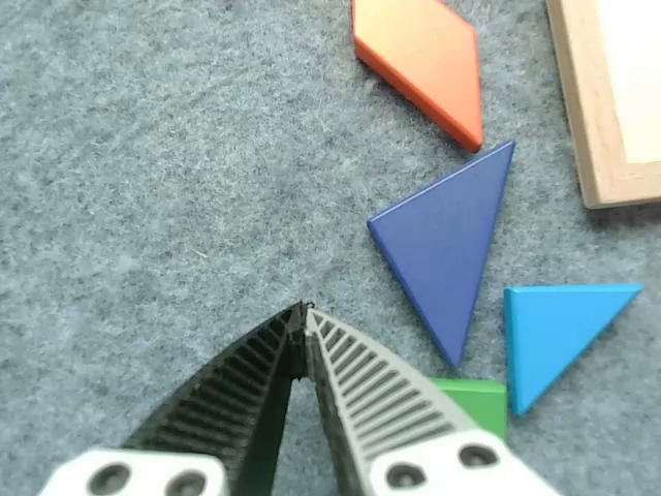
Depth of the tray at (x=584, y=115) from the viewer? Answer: ~12.8 cm.
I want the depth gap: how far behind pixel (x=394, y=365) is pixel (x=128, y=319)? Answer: ~4.5 cm.
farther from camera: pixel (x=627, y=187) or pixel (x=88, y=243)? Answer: Pixel (x=88, y=243).
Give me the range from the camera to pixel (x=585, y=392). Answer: ~12.9 cm.
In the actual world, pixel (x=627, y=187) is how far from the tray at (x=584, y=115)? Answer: ~2.3 cm.
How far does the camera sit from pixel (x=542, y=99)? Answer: ~13.9 cm.
